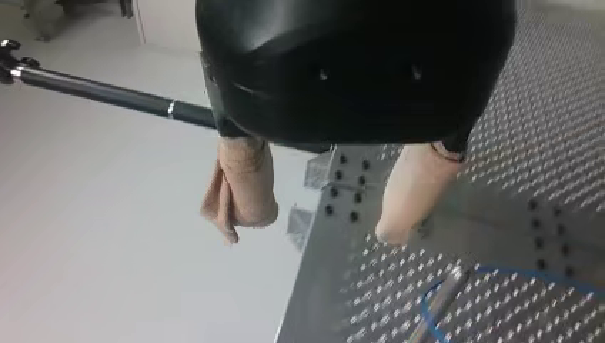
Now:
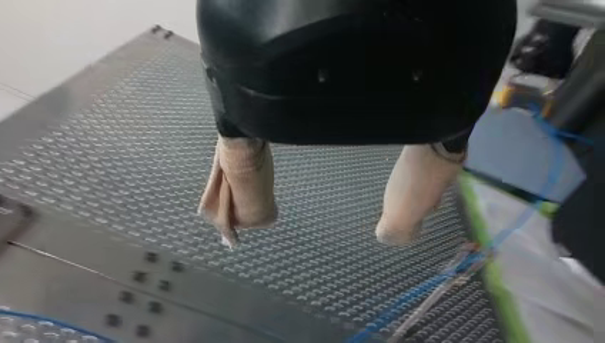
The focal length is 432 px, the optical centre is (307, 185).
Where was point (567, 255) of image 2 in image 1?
out of view
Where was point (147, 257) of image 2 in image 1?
[532, 206]
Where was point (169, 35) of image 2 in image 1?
out of view
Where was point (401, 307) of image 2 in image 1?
out of view
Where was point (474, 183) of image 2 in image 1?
out of view
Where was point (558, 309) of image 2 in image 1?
out of view
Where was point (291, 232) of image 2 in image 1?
out of view
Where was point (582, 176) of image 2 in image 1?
out of view
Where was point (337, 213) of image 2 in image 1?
out of view
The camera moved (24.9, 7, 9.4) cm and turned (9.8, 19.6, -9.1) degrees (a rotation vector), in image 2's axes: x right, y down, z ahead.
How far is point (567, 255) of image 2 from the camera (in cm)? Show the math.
In image 1: out of view, so can't triangulate
Depth: about 107.2 cm
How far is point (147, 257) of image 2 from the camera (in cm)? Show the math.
In image 1: (532, 206)
Lens distortion: small
Without the rotation = (532, 206) rotated by (-9.8, -19.6, 9.1) degrees = (360, 297)
Shift in x = 360 - 147 = 213 px
Pixels from centre = 360 - 307 = 53 px
Depth = (focal length * move right - pixels from centre * move ahead) / shift = (432 * 24.9 - 53 * 9.4) / 213 = (10756.8 - 498.2) / 213 = 10258.6 / 213 = 48.2 cm
